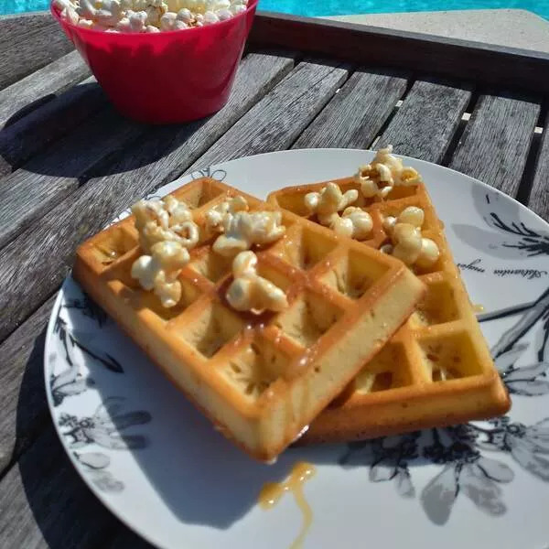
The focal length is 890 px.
Q: Quick check: the waffle @ 252,346 wider than 6 inches?
A: no
Q: Next: overall length of the popcorn @ 248,231. In inches, please.
A: 1.1 inches end to end.
Q: Tell me the distance from the camera to the popcorn @ 248,231. In inches, please.
A: Close to 13.8 inches.
